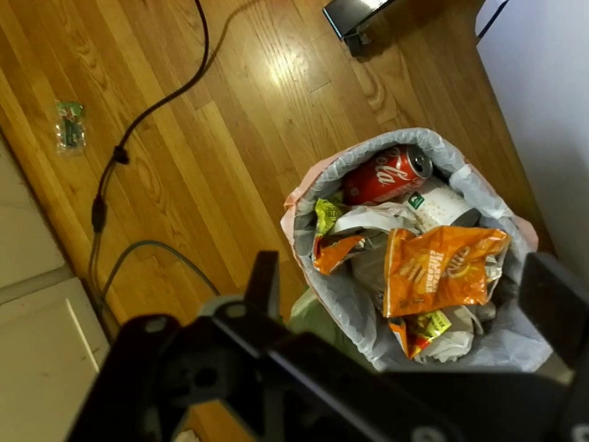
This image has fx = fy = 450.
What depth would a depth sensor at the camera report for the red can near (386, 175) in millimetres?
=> About 606 millimeters
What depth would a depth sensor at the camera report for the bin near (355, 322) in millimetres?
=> About 603 millimeters
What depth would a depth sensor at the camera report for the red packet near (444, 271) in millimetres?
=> About 575 millimeters
